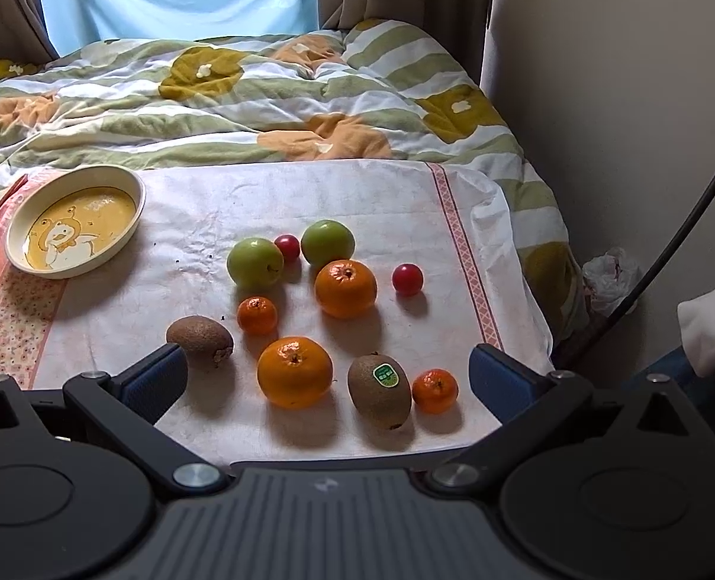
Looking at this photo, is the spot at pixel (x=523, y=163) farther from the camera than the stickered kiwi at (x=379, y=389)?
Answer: yes
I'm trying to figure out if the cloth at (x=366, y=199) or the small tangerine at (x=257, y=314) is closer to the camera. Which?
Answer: the small tangerine
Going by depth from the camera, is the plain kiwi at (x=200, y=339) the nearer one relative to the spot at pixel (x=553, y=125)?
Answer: yes
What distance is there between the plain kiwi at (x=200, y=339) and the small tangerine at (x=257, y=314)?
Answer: approx. 6.4 cm
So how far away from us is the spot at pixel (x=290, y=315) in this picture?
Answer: approx. 44.3 cm
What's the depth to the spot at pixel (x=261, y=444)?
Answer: approx. 35.7 cm
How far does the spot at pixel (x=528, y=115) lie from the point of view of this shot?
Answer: approx. 113.6 cm
